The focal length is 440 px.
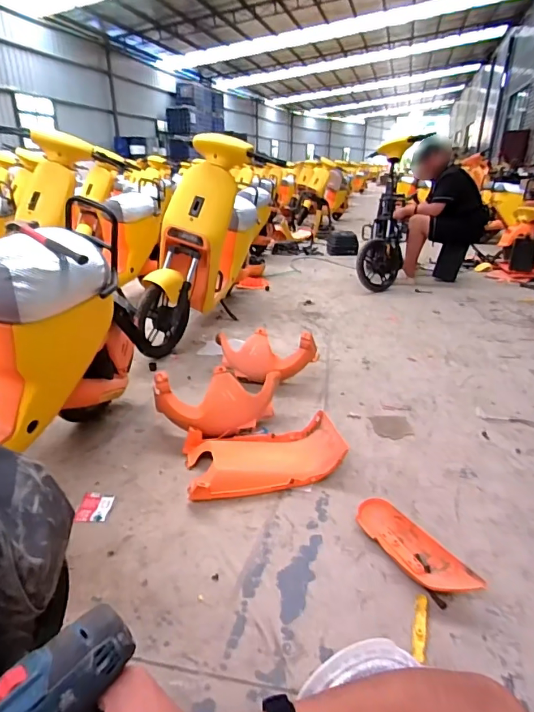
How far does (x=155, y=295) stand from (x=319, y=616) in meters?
1.492

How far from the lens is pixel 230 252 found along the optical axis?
2535 millimetres

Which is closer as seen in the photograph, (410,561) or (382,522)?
(410,561)

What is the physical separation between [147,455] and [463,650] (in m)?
0.981

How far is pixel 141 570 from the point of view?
1.012 metres

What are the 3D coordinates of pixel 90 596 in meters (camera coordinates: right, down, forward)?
(-0.379, 0.516, 0.945)

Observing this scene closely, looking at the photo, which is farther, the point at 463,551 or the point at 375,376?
the point at 375,376

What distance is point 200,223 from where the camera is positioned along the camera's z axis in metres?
2.039

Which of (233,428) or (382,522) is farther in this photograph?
(233,428)

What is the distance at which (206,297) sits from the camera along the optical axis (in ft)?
7.471

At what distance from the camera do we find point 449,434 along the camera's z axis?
157.0 cm

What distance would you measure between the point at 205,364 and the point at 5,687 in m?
1.903

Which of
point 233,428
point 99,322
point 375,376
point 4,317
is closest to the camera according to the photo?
point 4,317

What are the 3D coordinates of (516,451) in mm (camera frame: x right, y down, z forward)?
(837, 322, 1479)

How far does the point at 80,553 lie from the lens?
105.8 cm

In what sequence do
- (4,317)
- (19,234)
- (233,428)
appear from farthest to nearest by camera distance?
(233,428), (19,234), (4,317)

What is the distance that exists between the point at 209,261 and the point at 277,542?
55.10 inches

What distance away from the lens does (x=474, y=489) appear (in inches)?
50.52

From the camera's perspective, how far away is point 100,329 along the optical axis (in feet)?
4.161

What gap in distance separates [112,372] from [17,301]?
0.494m

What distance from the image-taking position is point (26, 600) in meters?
0.493

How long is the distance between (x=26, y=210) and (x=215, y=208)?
99.0 cm

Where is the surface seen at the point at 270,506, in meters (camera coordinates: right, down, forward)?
(0.009, 0.413, 1.207)
